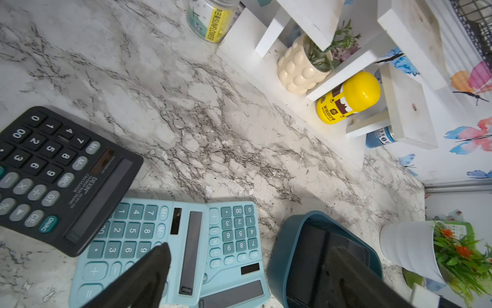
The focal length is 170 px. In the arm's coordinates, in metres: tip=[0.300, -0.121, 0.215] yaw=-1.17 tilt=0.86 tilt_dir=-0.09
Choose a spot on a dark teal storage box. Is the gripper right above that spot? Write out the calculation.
Dark teal storage box: pixel (318, 219)
Spot straight below the gripper: (189, 226)
Error right in the picture ≈ 0.226 m
Error up in the picture ≈ 0.002 m
Picture right, in the arm's axes = (cos(yaw), sin(yaw)) = (cos(-1.17), sin(-1.17)) = (0.390, -0.921)
Picture up, in the arm's axes = (-sin(yaw), cos(yaw)) = (0.921, 0.390)
Move = error right · picture right + error up · picture up = 0.226 · (0.390, -0.921) + 0.002 · (0.921, 0.390) = (0.090, -0.207) m
Target = tip + move = (0.300, -0.121) + (0.090, -0.207) = (0.390, -0.328) m
Length of the move = √(0.090² + (-0.207)²) = 0.226 m
Lined up (within 0.02 m)? 0.226 ≥ 0.02, so no
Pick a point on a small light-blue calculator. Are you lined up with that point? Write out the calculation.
Small light-blue calculator: pixel (211, 233)
Spot straight below the gripper: (189, 226)
Error right in the picture ≈ 0.035 m
Error up in the picture ≈ -0.013 m
Picture right, in the arm's axes = (cos(yaw), sin(yaw)) = (cos(-1.17), sin(-1.17)) = (0.390, -0.921)
Picture up, in the arm's axes = (-sin(yaw), cos(yaw)) = (0.921, 0.390)
Move = error right · picture right + error up · picture up = 0.035 · (0.390, -0.921) + (-0.013) · (0.921, 0.390) = (0.002, -0.037) m
Target = tip + move = (0.300, -0.121) + (0.002, -0.037) = (0.302, -0.158) m
Length of the move = √(0.002² + (-0.037)²) = 0.037 m
Lined up (within 0.02 m)? 0.037 ≥ 0.02, so no
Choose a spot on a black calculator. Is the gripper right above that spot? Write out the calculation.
Black calculator: pixel (67, 173)
Spot straight below the gripper: (189, 226)
Error right in the picture ≈ -0.141 m
Error up in the picture ≈ 0.060 m
Picture right, in the arm's axes = (cos(yaw), sin(yaw)) = (cos(-1.17), sin(-1.17)) = (0.390, -0.921)
Picture up, in the arm's axes = (-sin(yaw), cos(yaw)) = (0.921, 0.390)
Move = error right · picture right + error up · picture up = -0.141 · (0.390, -0.921) + 0.060 · (0.921, 0.390) = (0.000, 0.153) m
Target = tip + move = (0.300, -0.121) + (0.000, 0.153) = (0.300, 0.032) m
Length of the move = √(0.000² + 0.153²) = 0.153 m
Lined up (within 0.02 m)? 0.153 ≥ 0.02, so no
